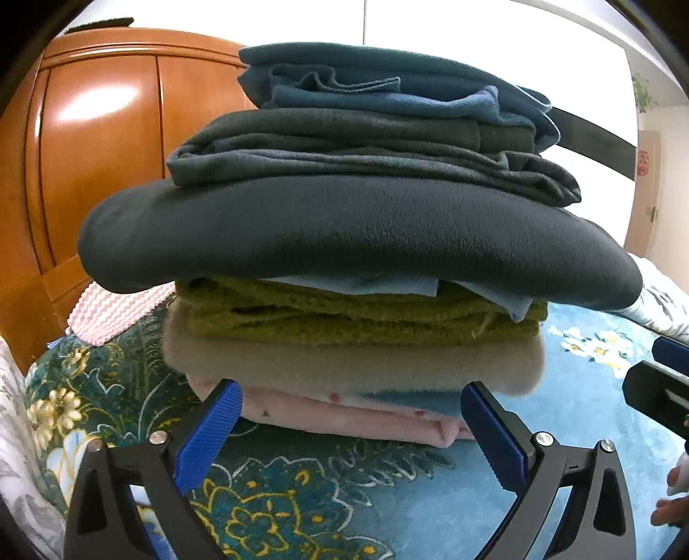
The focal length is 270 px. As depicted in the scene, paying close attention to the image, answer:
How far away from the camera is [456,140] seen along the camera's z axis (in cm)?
12.1

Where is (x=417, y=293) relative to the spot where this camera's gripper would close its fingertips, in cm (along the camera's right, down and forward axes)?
(3.8, -4.0, 1.0)

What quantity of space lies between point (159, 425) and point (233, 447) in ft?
0.28

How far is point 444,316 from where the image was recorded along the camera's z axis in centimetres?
15.7

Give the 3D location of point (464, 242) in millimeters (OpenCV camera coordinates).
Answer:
(50, -26, 103)

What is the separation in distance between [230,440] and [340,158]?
0.23 m

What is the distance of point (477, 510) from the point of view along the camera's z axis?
0.481 feet

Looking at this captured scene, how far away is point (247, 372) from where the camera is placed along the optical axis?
17.9 cm

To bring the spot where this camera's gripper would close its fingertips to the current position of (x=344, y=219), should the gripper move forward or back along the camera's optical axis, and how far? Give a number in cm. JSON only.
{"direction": "back", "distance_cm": 2.5}

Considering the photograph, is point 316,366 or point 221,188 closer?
point 221,188

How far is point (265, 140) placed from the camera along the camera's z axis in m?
0.12

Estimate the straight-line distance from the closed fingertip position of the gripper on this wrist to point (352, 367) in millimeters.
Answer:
44

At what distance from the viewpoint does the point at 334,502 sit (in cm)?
16.2

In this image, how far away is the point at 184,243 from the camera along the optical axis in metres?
0.11

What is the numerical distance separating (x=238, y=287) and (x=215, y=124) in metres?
0.10

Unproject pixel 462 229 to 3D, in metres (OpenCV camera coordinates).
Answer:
(0.049, -0.032, 0.104)

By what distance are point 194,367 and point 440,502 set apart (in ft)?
0.75

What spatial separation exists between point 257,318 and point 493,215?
0.15m

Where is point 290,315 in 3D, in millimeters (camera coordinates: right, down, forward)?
(-37, 8, 166)

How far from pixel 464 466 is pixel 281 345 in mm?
190

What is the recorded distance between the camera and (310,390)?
184mm

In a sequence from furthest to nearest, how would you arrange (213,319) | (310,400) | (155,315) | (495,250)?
(155,315), (310,400), (213,319), (495,250)

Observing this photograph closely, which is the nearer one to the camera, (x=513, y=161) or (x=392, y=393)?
(x=513, y=161)

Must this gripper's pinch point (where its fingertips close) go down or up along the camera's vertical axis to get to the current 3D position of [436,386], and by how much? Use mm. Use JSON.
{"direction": "down", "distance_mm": 24}

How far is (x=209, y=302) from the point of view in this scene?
0.16 m

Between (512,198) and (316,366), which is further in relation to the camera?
(316,366)

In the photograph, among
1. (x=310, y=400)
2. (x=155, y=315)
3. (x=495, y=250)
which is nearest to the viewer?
(x=495, y=250)
